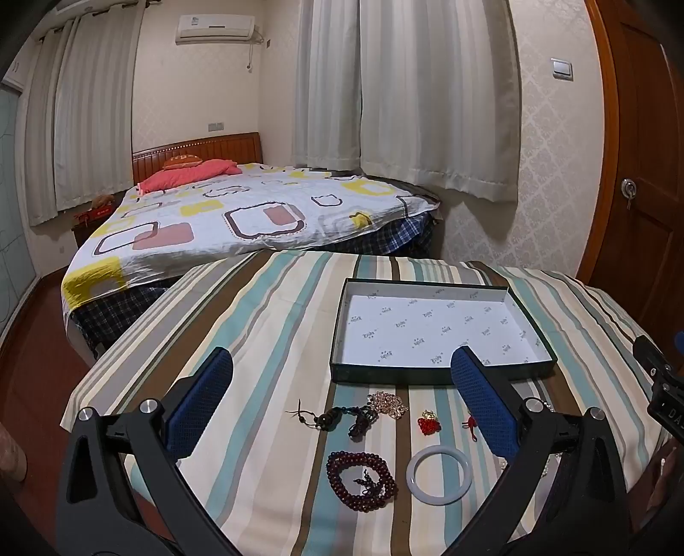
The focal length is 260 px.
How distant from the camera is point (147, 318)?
1.317 feet

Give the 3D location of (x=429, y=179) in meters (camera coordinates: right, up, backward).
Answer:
(0.379, 0.421, -1.056)

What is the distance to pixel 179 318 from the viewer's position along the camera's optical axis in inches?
16.21

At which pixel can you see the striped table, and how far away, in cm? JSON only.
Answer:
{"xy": [256, 324], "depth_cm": 40.5}

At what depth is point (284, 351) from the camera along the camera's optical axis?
1.168 ft

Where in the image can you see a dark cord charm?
(327, 420)

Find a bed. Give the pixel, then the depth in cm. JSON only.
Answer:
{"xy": [240, 218], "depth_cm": 80.4}

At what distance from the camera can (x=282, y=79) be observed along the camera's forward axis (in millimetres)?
1907

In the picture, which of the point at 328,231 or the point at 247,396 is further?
the point at 328,231

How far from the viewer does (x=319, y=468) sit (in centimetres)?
20.8

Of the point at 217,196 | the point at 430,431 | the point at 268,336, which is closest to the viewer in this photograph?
the point at 430,431

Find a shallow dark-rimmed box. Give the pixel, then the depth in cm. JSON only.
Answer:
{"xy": [440, 375], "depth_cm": 29.1}

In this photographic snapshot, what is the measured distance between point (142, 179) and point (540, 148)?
2.899 meters

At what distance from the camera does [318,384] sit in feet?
1.011

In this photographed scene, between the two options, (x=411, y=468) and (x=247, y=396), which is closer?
(x=411, y=468)

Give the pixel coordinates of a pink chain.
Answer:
(387, 404)

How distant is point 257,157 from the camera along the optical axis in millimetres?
2526

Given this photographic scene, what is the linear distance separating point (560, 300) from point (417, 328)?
0.395 metres

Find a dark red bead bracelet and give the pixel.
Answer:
[361,481]

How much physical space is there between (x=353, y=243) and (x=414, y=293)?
0.518 metres

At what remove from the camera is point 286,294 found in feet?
1.600

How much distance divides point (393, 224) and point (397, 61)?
31.52 inches

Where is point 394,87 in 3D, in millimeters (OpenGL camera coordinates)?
(241, 884, -986)
